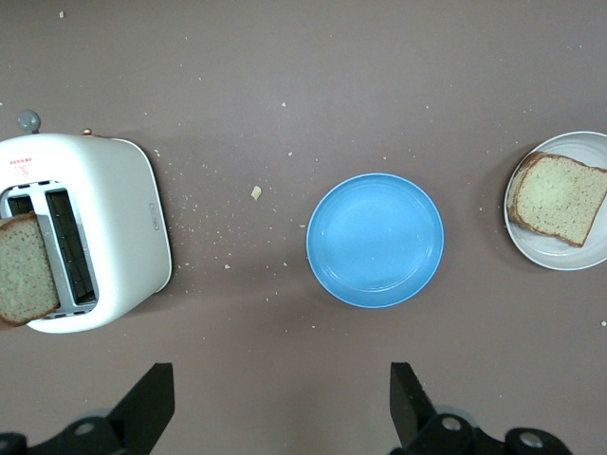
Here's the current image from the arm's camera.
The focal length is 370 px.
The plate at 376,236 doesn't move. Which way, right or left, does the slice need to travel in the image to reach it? right
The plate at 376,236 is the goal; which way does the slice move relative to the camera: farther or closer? farther
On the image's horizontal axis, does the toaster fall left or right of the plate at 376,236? left
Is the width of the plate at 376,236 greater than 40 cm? nope
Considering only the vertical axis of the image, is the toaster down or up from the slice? up
